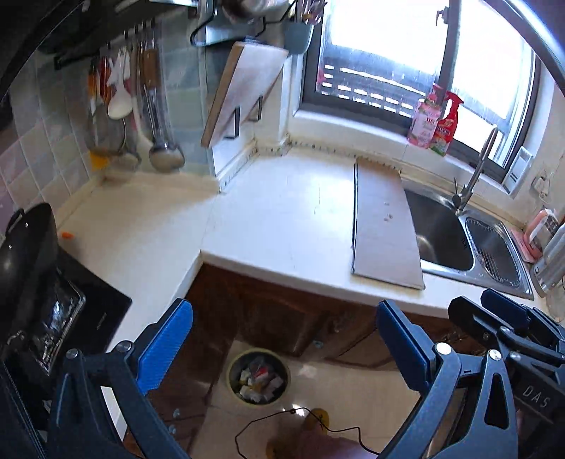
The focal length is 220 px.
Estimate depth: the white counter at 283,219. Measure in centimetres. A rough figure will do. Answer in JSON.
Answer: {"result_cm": 49}
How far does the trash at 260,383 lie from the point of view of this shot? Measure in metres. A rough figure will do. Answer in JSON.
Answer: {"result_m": 0.74}
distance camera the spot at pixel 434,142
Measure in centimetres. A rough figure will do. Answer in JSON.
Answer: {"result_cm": 63}
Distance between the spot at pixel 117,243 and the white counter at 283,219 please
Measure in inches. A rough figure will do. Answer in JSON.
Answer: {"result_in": 16}
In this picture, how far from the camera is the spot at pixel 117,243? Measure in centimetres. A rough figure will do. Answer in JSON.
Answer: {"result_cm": 41}
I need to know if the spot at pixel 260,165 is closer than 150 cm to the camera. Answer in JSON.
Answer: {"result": true}
